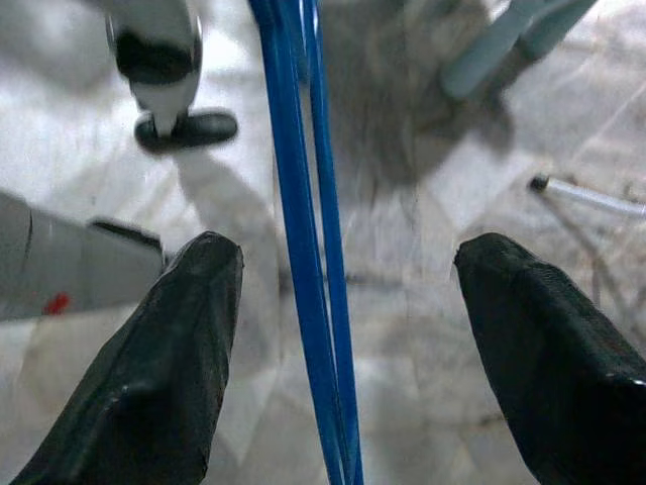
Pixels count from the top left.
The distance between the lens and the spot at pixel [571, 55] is 0.96 meters.
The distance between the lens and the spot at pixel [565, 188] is 0.87 meters.
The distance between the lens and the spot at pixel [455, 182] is 0.87 meters.
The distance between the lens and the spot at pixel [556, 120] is 0.93 meters.
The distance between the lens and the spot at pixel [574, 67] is 0.95 meters.
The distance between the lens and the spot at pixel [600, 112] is 0.95 meters.
